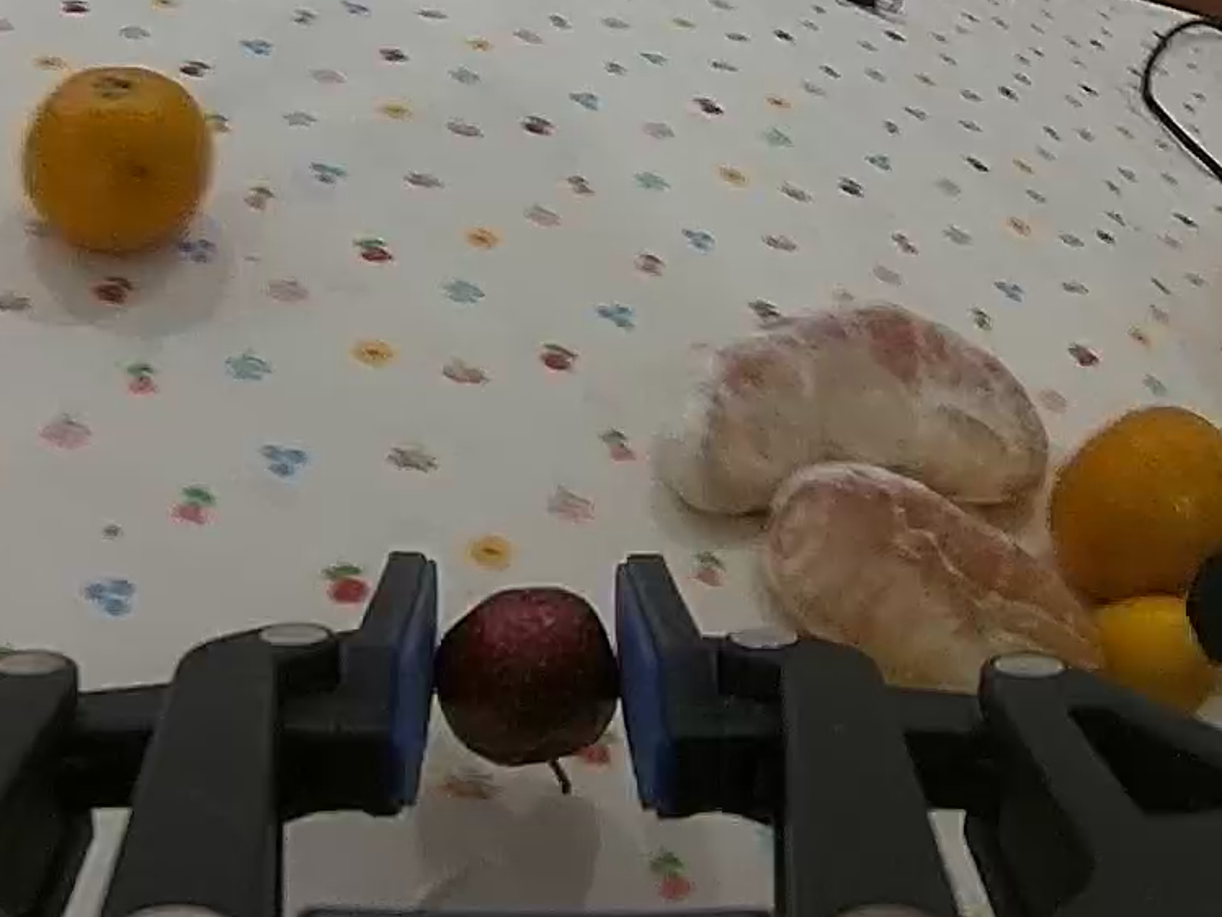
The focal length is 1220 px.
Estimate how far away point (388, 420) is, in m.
0.22
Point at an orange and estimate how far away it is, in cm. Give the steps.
Position in the image: (115, 159)
Opposite edges: (117, 67), (117, 252)
Size in pixels = 252 - 67 = 185 px
Real size ≈ 3.6 cm
Distance from the camera = focal length * real size / size in pixels = 1220 * 3.6 / 185 = 23.7 cm
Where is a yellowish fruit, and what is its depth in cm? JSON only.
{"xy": [1149, 499], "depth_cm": 20.7}
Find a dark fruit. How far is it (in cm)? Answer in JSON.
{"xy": [523, 669], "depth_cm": 12.3}
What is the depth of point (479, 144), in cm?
30.0
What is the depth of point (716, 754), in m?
0.10
